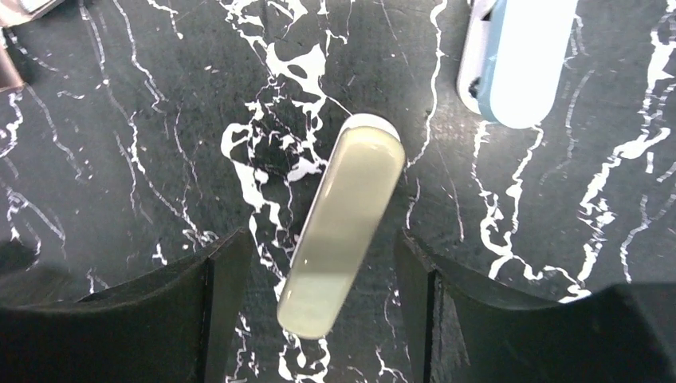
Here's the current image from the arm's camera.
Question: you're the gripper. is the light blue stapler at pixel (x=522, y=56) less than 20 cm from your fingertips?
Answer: yes

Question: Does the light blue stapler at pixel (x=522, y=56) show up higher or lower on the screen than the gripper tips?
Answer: higher

